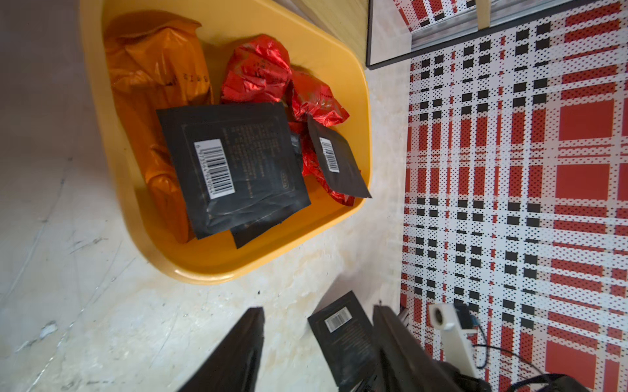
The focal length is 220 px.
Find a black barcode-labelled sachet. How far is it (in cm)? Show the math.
Pixel: (219, 181)
Opposite edges: (203, 171), (227, 164)
Size in the image = sqrt((227 - 203)^2 + (171 - 164)^2) = 25 px
Physical size: about 1.6 cm
Distance from the camera = focal length * physical size / size in the image = 220 * 1.6 / 25 = 14.1 cm
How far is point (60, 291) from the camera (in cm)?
12.4
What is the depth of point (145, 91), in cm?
14.3
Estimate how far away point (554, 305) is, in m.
0.477
